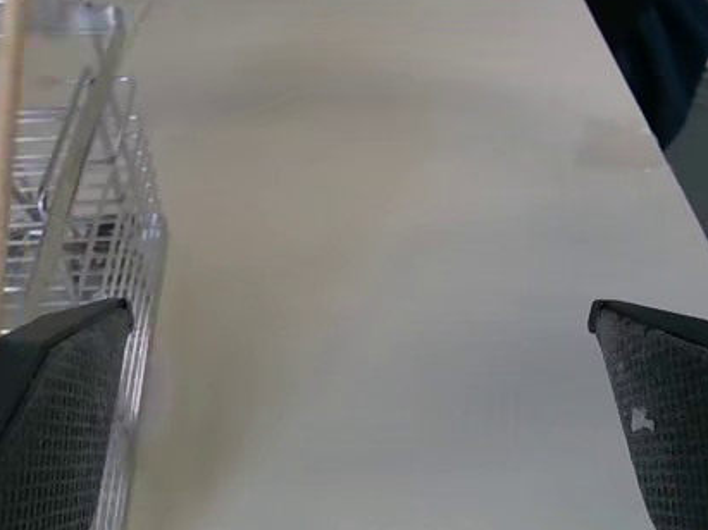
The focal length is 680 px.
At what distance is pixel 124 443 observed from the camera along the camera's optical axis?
27.9 centimetres

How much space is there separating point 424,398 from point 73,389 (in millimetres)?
240

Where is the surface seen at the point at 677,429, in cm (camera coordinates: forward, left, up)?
(8.4, -3.8, -2.0)

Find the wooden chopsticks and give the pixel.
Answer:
(7, 148)

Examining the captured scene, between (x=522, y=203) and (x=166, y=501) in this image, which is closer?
(x=166, y=501)

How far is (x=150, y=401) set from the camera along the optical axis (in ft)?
0.973

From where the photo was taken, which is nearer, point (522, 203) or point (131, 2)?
point (522, 203)

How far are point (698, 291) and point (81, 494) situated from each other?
1.161 ft

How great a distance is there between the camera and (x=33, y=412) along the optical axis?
6.7cm

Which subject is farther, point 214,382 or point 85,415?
point 214,382

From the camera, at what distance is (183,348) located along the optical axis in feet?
1.043

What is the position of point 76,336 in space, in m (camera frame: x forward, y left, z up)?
(0.080, 0.034, -0.009)

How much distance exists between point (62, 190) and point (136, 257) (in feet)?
0.482

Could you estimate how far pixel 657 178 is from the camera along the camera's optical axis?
43.6 cm

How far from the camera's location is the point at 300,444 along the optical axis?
0.286 metres

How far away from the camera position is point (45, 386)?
70 millimetres

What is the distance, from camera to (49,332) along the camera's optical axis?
7.9 centimetres

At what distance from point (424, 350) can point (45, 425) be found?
0.865ft
